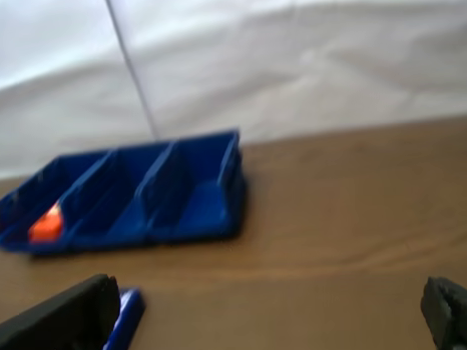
Input: How much does the wrist need to advance for the fingertips to be even with the tray at [145, 194]?
Output: About 24.7 centimeters, forward only.
Input: For alignment with the tray at [145, 194], would you move the gripper left or right?
Output: The answer is left.
